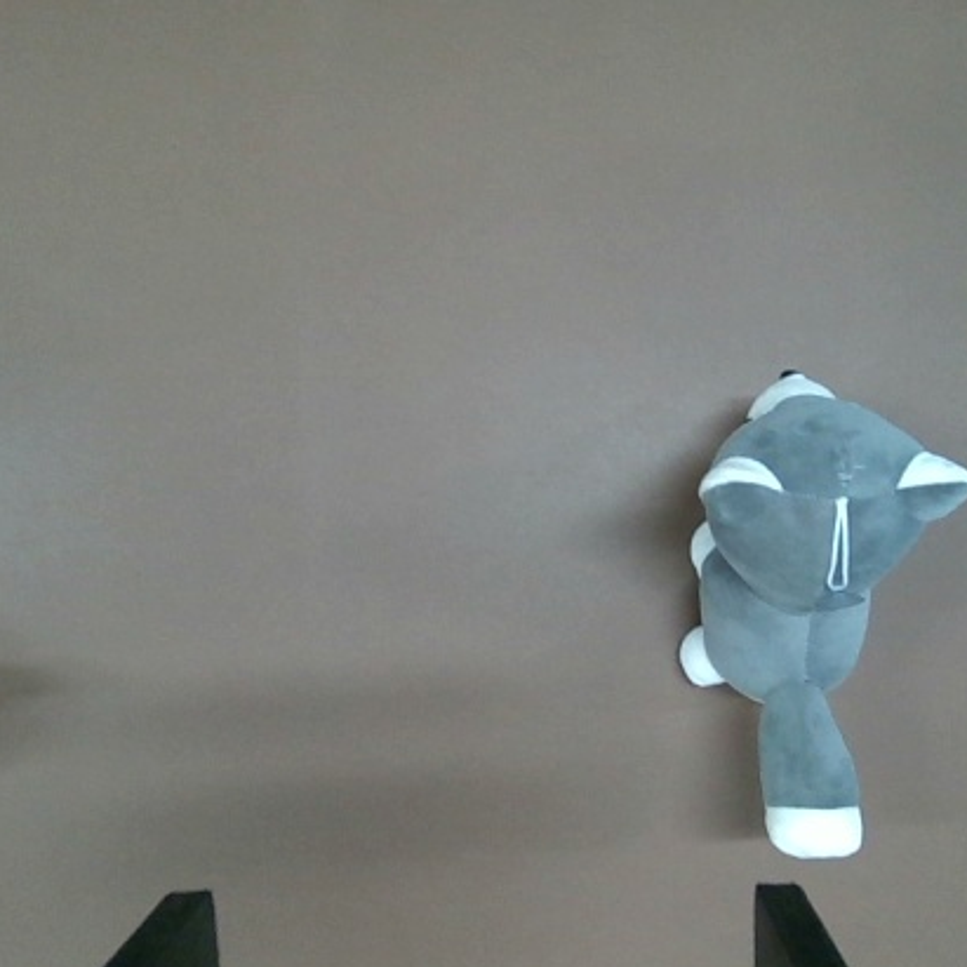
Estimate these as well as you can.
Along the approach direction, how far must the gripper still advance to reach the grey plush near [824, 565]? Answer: 0.311 metres
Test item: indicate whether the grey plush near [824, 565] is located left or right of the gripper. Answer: right
